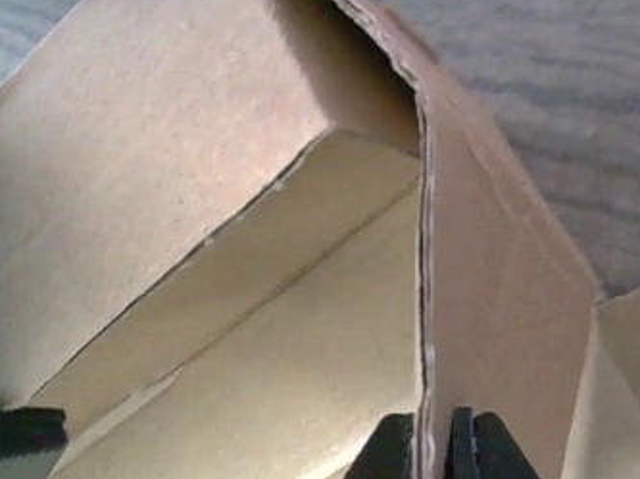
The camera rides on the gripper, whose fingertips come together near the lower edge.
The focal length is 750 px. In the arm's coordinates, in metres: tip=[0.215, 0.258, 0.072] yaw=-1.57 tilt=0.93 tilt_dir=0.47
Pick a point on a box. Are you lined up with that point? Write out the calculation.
Box: pixel (231, 231)
Going straight down, the gripper lands at: (599, 464)
Offset right in the image ≈ -0.013 m
Offset up in the image ≈ 0.025 m
Image right, in the arm's axes = (cos(yaw), sin(yaw)) = (cos(-1.57), sin(-1.57)) = (0.001, -1.000)
Image up, in the arm's axes = (-sin(yaw), cos(yaw)) = (1.000, 0.001)
Move = offset right × image right + offset up × image up = -0.013 × (0.001, -1.000) + 0.025 × (1.000, 0.001) = (0.025, 0.013) m
New position = tip + move = (0.215, 0.258) + (0.025, 0.013) = (0.240, 0.271) m
Distance to move = √(0.025² + 0.013²) = 0.028 m
Lined up (within 0.02 m)? 0.028 ≥ 0.02, so no
